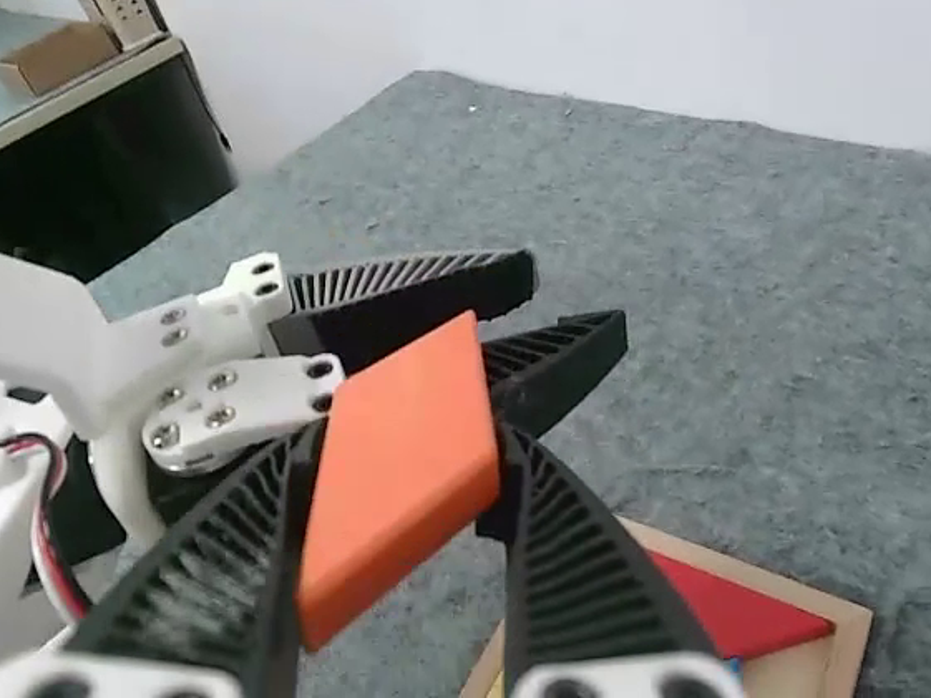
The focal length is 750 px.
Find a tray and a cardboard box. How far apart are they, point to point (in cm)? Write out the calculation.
Tray: pixel (843, 632), depth ≈ 29.2 cm
Cardboard box: pixel (52, 60), depth ≈ 131.9 cm
Gap across the image ≈ 100.4 cm
Depth gap = 131.9 − 29.2 = 102.7 cm
Total distance = √(gap across the image² + depth gap²) = √(100.4² + 102.7²) = 143.6 cm
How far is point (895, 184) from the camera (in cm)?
47.3
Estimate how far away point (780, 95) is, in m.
0.571
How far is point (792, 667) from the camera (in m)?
0.288
